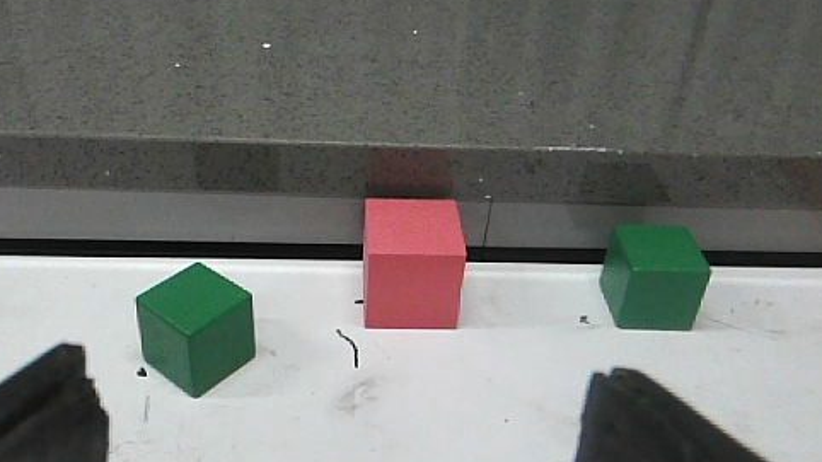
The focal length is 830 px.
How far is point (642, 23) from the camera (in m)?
0.72
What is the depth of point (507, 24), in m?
0.71
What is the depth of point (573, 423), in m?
0.47
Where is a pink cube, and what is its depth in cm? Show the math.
Pixel: (413, 239)
Opposite edges: (414, 200), (414, 328)
Apparent size = 328 - 200 = 128 px
Actual size ≈ 8.2 cm
Distance = focal length × actual size / apparent size = 830 × 8.2 / 128 = 53.2 cm
